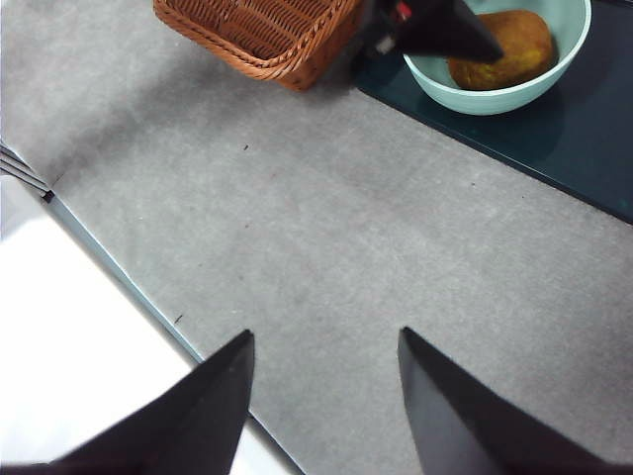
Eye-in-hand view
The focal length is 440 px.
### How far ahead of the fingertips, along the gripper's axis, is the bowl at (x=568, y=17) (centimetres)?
22

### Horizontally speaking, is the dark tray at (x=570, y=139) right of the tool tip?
Yep.

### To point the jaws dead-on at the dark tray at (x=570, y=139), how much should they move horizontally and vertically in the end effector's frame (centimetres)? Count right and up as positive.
[17, 2]

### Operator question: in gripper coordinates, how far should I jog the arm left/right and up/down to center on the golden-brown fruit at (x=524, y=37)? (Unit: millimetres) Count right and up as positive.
[132, 88]

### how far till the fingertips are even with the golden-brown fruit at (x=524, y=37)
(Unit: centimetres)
22

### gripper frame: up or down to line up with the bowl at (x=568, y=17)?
up

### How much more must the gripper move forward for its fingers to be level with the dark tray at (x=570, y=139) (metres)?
0.21

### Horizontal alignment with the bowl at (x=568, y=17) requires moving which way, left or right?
right

